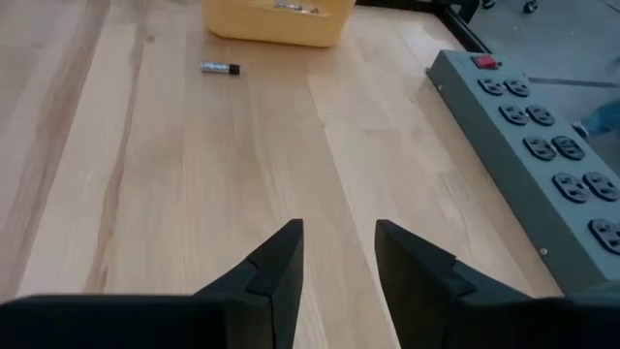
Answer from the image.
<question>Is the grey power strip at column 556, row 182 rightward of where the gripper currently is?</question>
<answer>Yes</answer>
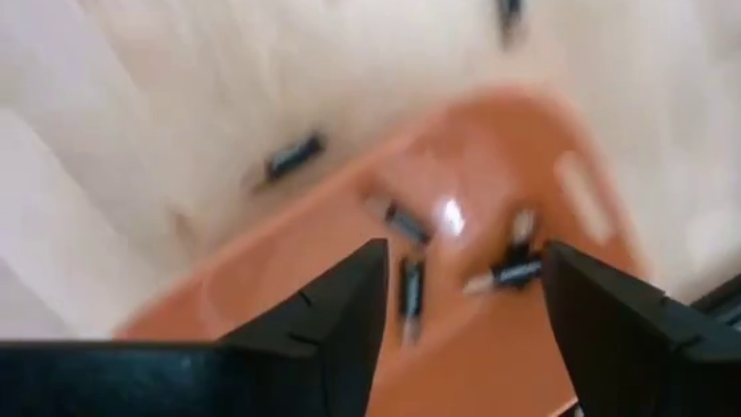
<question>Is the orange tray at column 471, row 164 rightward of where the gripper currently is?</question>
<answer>Yes</answer>
